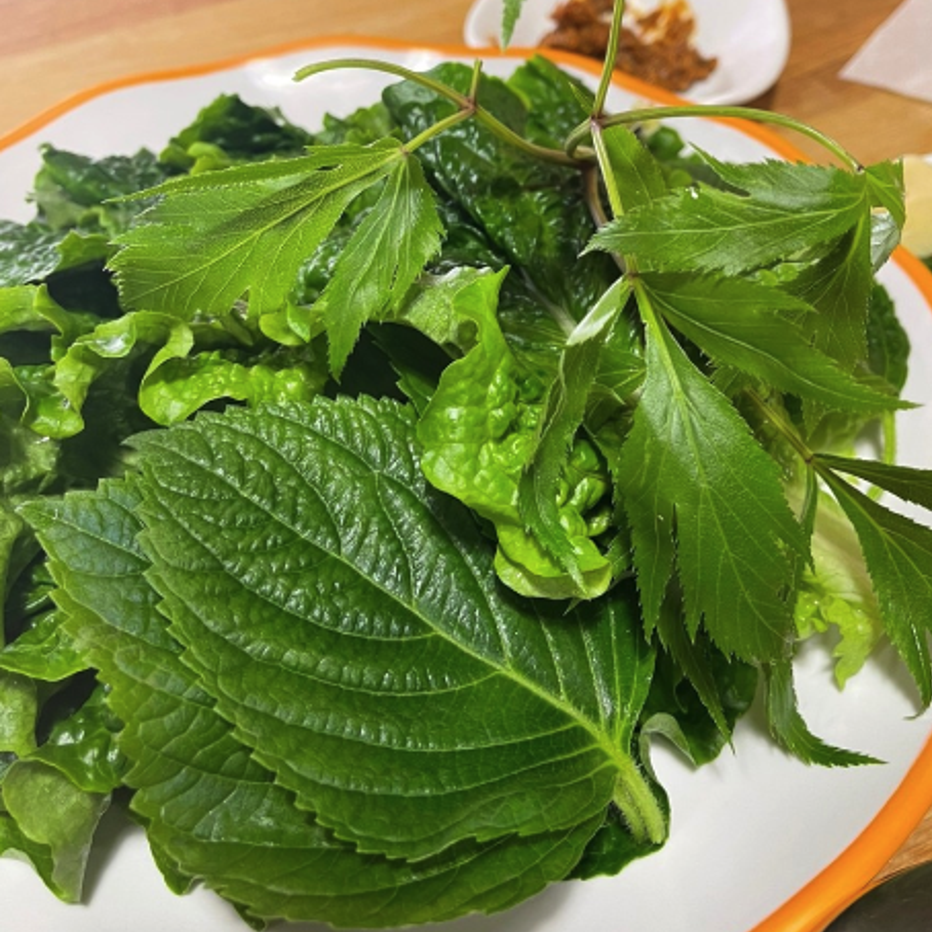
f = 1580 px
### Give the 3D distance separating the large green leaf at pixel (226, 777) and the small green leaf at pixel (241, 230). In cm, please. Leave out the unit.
9.3

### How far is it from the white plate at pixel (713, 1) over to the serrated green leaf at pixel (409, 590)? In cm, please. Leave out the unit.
32.4

